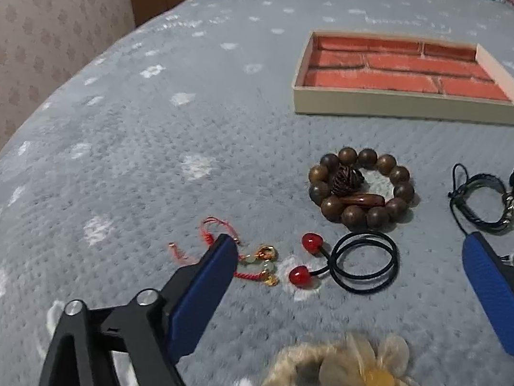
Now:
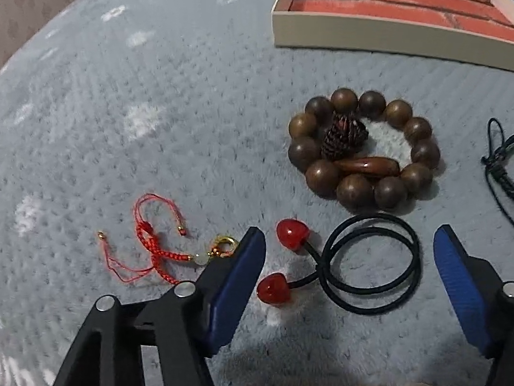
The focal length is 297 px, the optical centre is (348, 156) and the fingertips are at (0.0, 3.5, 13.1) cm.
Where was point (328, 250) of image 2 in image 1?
[335, 253]
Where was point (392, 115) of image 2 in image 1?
[381, 165]
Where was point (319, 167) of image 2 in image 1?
[330, 201]
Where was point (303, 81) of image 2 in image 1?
[317, 141]
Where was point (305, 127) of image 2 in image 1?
[320, 175]
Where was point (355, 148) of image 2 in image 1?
[354, 189]
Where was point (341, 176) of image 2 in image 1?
[344, 207]
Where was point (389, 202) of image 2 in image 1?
[376, 223]
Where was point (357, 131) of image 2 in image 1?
[356, 177]
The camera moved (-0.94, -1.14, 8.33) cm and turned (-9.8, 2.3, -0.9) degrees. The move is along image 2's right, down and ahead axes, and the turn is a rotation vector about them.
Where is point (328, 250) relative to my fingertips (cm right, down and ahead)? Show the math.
Same point in image 1: (335, 253)
Lens distortion: small
Corrected for the turn = (335, 253) rotated by (9.8, -2.3, 0.9) degrees = (323, 199)
Parallax in y = 199 − 250 = -51 px
Pixels from centre = 199 − 156 = 43 px
Depth = (focal length × move down − pixels from centre × move ahead) / parallax = (297 × (-1.14) − 43 × 8.33) / (-51) = (-338.58 − 358.19) / (-51) = -696.77 / (-51) = 13.7 cm
Right of the camera ≈ -0.9 cm
Down from the camera ≈ 4.5 cm
Offset = (right, down, depth) − fingertips = (-0.9, 4.5, 13.7) − (0.0, 3.5, 13.1) = (-0.9, 1.0, 0.6) cm
Between the fingers? maybe
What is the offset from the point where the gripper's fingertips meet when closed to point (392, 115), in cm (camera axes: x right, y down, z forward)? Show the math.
Same point in image 1: (381, 165)
Lens distortion: small
Corrected for the turn = (381, 165) rotated by (9.8, -2.3, 0.9) degrees = (369, 114)
Parallax in x = 369 − 392 = -23 px
Pixels from centre = 369 − 348 = 21 px
Depth = (focal length × move right − pixels from centre × move ahead) / parallax = (297 × (-0.94) − 21 × 8.33) / (-23) = (-279.18 − 174.93) / (-23) = -454.11 / (-23) = 19.7 cm
Right of the camera = (x − centre x) × depth / focal length = (392 − 348) × 19.7 / 297 = 2.9 cm
Down from the camera = (y − centre y) × depth / focal length = (115 − 156) × 19.7 / 297 = -2.7 cm
Offset = (right, down, depth) − fingertips = (2.9, -2.7, 19.7) − (0.0, 3.5, 13.1) = (2.9, -6.2, 6.6) cm
Between the fingers? no
